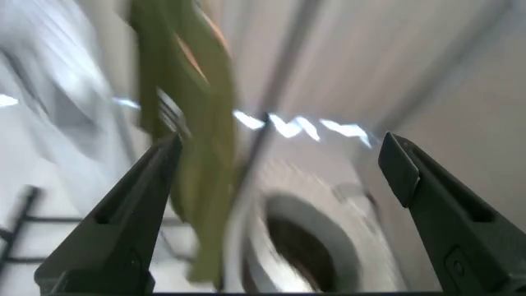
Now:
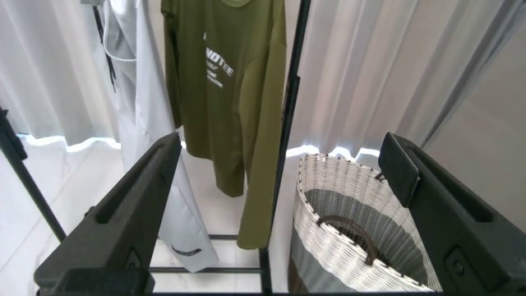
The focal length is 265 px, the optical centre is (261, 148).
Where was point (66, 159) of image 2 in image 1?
[2, 128]
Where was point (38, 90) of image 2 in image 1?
out of view
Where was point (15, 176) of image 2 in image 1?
out of view
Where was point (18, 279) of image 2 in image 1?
out of view
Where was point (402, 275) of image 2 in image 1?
out of view
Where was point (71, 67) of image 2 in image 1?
out of view
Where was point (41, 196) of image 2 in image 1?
out of view
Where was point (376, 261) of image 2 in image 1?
out of view
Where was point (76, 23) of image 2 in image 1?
out of view
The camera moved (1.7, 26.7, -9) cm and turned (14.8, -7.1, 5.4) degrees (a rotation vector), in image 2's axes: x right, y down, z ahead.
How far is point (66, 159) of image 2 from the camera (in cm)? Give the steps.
Match in image 1: (2, 128)
Lens distortion: too large to triangulate
Depth ≈ 134.6 cm
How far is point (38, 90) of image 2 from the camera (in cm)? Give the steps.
Match in image 1: out of view, so can't triangulate
Depth ≈ 131.6 cm
